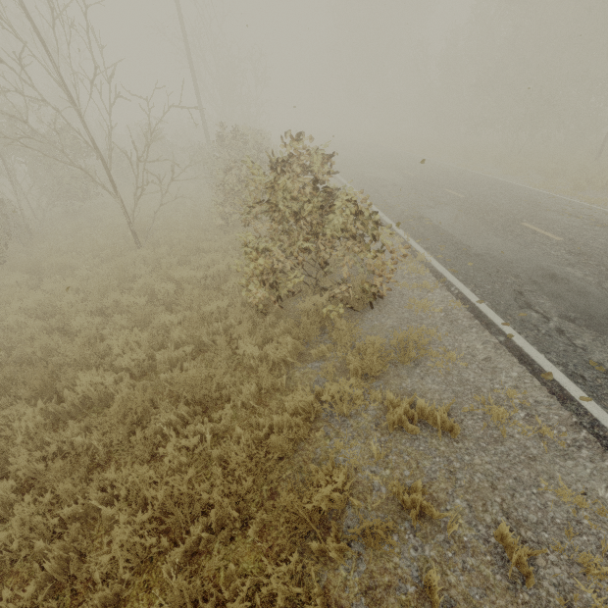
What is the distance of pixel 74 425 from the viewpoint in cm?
450

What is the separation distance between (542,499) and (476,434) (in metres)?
0.88

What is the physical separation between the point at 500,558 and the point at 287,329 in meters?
4.28

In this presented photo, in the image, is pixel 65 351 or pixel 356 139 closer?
pixel 65 351

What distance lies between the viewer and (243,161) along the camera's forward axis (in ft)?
18.2

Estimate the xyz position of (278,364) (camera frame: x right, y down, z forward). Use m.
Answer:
(-0.45, 1.10, 5.71)

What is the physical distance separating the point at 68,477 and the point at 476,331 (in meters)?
6.58

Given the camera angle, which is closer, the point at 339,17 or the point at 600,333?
the point at 600,333

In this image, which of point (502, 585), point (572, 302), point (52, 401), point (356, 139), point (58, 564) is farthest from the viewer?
point (356, 139)

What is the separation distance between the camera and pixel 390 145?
30780 millimetres

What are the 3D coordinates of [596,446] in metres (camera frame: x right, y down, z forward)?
(3.55, 1.73, 3.76)

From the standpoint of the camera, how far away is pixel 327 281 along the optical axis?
7733 millimetres

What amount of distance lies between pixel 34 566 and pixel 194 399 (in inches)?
89.4

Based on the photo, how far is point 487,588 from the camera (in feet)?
9.08

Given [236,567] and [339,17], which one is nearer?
[236,567]

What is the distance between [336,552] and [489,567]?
142 cm

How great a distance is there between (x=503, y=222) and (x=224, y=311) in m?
9.02

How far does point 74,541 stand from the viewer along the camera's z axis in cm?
336

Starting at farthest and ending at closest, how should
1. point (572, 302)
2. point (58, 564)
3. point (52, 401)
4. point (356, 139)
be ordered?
point (356, 139)
point (572, 302)
point (52, 401)
point (58, 564)

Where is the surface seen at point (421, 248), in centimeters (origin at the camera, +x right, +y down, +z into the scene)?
(332, -157, 885)

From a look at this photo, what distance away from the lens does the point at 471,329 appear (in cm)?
586

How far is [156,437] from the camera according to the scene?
4.47 metres

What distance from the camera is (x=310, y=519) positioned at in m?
3.30
